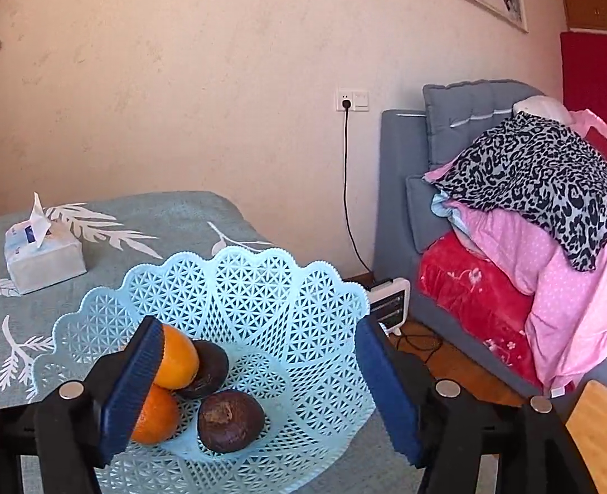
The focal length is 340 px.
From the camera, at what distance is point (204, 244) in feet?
1.406

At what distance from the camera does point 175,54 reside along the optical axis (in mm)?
993

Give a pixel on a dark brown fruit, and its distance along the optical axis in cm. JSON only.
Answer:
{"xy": [232, 421], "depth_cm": 15.5}

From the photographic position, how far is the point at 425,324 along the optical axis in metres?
1.436

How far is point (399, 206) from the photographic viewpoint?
149.1 cm

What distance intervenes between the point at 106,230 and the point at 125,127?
0.737 meters

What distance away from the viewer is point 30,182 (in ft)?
2.922

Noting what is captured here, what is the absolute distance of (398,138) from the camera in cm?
144.1

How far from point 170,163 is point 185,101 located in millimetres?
231

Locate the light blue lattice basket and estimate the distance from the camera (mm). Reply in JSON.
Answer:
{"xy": [261, 259], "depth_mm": 277}

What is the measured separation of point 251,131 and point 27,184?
33.63 inches

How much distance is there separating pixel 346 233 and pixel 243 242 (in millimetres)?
1188

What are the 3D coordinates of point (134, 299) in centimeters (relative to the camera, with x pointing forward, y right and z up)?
(25.0, -13.5, -4.3)

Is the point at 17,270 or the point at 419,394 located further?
the point at 17,270

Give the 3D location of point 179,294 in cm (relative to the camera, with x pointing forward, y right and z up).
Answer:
(27.0, -10.2, -4.0)

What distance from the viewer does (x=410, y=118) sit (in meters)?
1.421

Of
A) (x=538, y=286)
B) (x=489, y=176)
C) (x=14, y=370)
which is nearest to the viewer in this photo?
(x=14, y=370)

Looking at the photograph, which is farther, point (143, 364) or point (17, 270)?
point (17, 270)

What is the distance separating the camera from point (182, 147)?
1124 millimetres
